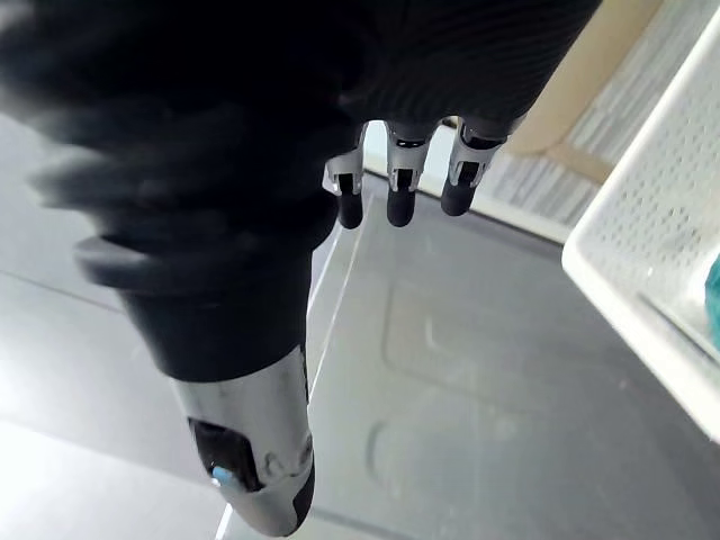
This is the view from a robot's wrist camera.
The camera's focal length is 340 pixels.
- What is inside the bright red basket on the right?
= The basket on the right is white, not red, and something teal is partly visible in it.
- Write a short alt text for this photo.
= A black and silver robotic hand reaches over a smooth grey surface beside a white perforated basket.
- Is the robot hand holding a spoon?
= No, no spoon is visible in the robot hand.
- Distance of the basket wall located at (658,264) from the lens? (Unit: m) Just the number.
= 0.327
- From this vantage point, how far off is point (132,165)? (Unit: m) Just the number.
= 0.043
